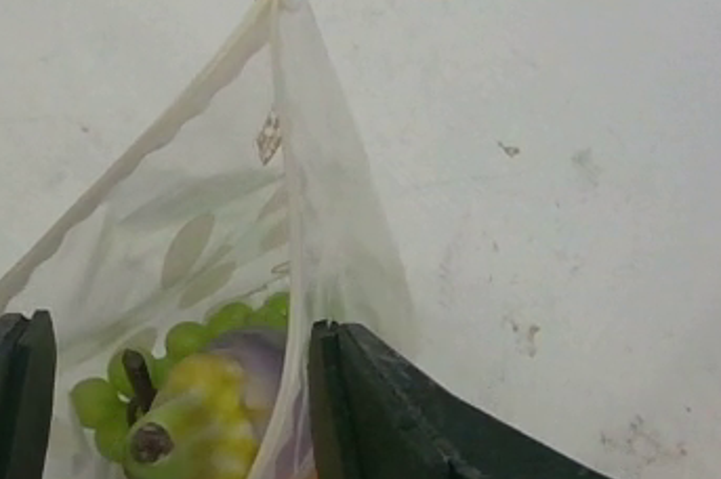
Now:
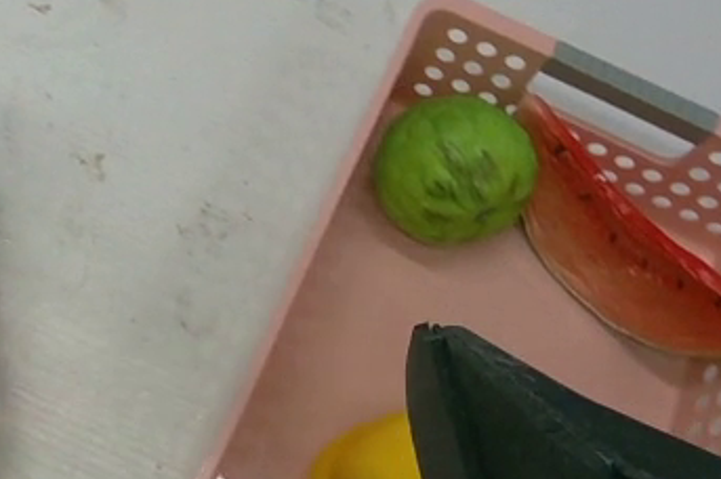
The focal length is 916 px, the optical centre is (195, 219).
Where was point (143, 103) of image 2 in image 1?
[595, 285]
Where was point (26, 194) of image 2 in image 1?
[448, 344]
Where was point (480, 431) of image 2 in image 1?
on the gripper
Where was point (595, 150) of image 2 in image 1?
out of view
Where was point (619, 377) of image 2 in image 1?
out of view
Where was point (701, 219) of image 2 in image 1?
out of view
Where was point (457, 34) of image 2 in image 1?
out of view
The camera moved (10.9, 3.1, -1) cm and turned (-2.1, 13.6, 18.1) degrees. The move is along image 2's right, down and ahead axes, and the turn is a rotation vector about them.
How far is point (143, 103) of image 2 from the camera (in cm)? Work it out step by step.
Same point in image 1: (595, 285)
Lens distortion: small
Corrected for the turn = (595, 285) rotated by (2.1, -13.6, -18.1) degrees = (355, 162)
Disparity in x = 355 − 143 = 212 px
Pixels from centre = 355 − 195 = 160 px
Depth = (focal length × move right − pixels from centre × move ahead) / disparity = (916 × 10.9 − 160 × (-1)) / 212 = (9984.4 − (-160)) / 212 = 10144.4 / 212 = 47.9 cm
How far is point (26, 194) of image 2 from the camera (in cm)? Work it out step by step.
Same point in image 1: (448, 344)
Lens distortion: small
Corrected for the turn = (448, 344) rotated by (2.1, -13.6, -18.1) degrees = (247, 258)
Disparity in x = 247 − 26 = 221 px
Pixels from centre = 247 − 195 = 52 px
Depth = (focal length × move right − pixels from centre × move ahead) / disparity = (916 × 10.9 − 52 × (-1)) / 221 = (9984.4 − (-52)) / 221 = 10036.4 / 221 = 45.4 cm
